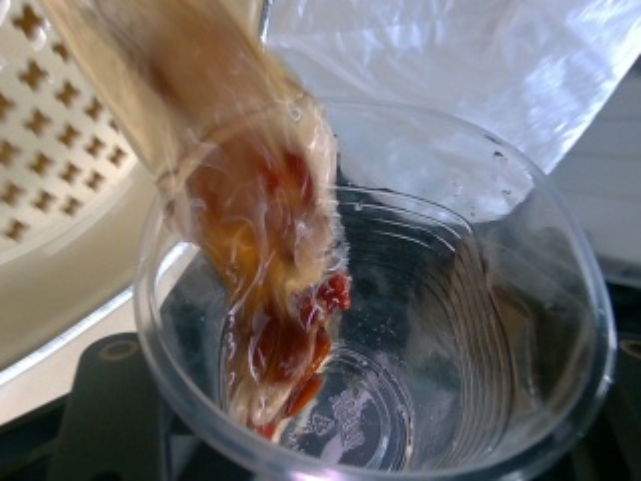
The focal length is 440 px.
The spot at (521, 61) appears at a camera distance of 0.170 metres.
The Euclidean distance from the spot at (521, 61) to the spot at (461, 79) measures 0.024 metres.
In camera coordinates, the spot at (535, 81) has a depth of 0.172 metres.
The spot at (417, 77) is at a depth of 0.195 metres.
Seen from the camera, the spot at (461, 79) lies at a depth of 0.186 metres.
The depth at the spot at (1, 117) is 0.207 metres.
